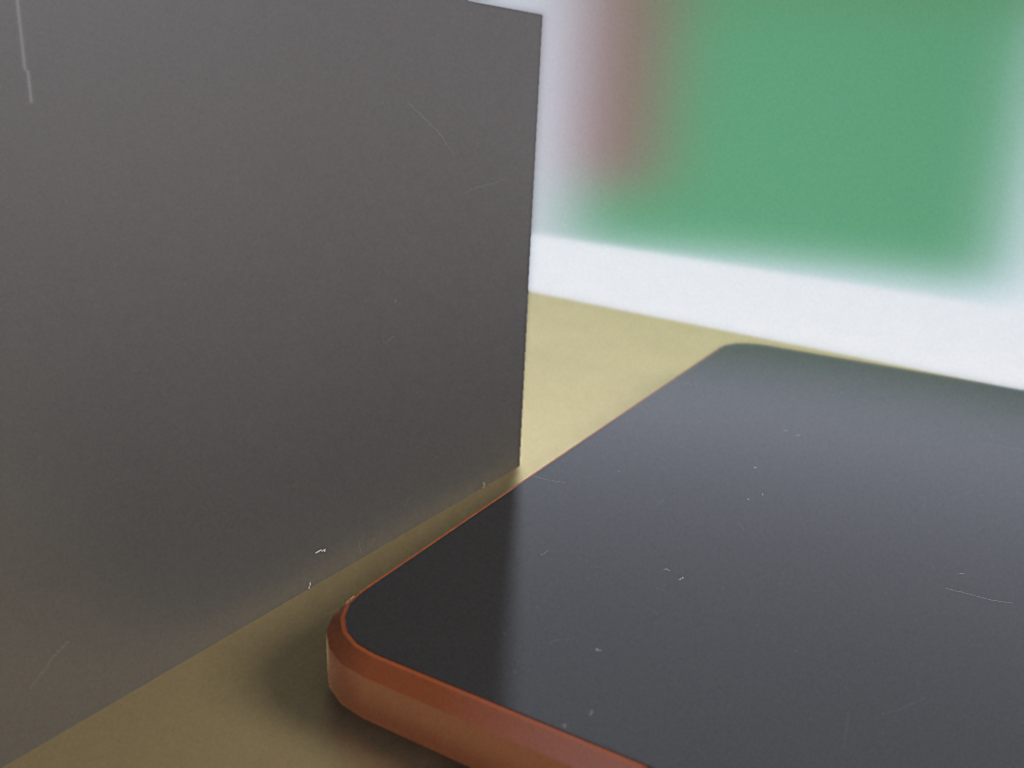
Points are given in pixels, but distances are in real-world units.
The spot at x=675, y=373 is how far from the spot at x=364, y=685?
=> 14.4 cm
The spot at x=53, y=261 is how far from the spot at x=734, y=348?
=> 16.3 cm
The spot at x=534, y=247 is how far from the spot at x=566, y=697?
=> 504.2 cm
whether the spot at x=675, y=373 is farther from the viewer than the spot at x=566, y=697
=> Yes
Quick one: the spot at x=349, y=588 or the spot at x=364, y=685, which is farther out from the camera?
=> My answer is the spot at x=349, y=588.
